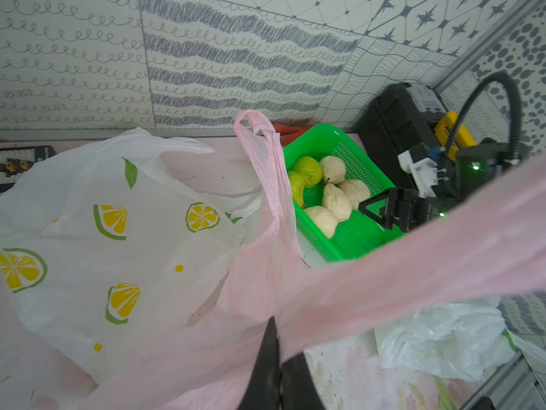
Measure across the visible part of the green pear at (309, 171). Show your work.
Physical size ≈ 7.1 cm
Endpoints: (299, 158), (318, 182)
Apparent size = √((318 − 299)² + (182 − 158)²) = 31 px
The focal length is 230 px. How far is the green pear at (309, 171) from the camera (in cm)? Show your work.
Depth = focal length × physical size ÷ apparent size = 230 × 7.1 ÷ 31 = 52.7 cm
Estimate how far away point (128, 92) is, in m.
0.430
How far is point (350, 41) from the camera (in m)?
0.487
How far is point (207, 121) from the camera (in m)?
0.559
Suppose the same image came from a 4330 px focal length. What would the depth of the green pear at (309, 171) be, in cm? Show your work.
Depth = focal length × physical size ÷ apparent size = 4330 × 7.1 ÷ 31 = 991.7 cm
